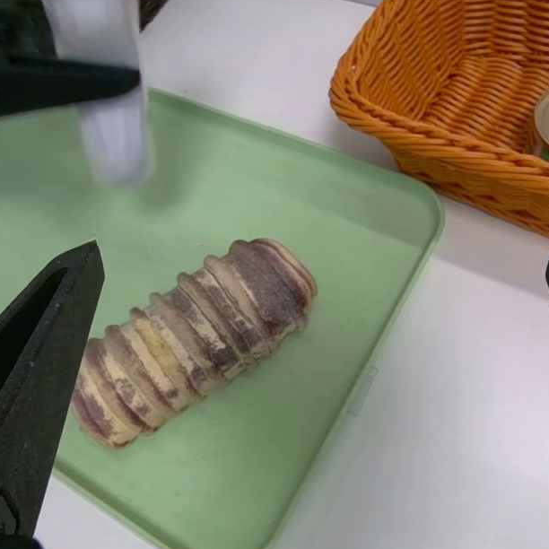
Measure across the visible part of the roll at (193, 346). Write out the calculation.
Actual size ≈ 6.4 cm
Endpoints: (159, 293), (220, 388)
Apparent size = √((220 − 159)² + (388 − 293)²) = 113 px
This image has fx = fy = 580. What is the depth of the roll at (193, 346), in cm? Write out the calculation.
Depth = focal length × actual size ÷ apparent size = 580 × 6.4 ÷ 113 = 32.8 cm
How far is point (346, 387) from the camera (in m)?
0.33
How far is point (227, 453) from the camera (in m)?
0.32
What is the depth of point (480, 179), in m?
0.34
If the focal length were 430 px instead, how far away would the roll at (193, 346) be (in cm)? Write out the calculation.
Depth = focal length × actual size ÷ apparent size = 430 × 6.4 ÷ 113 = 24.4 cm
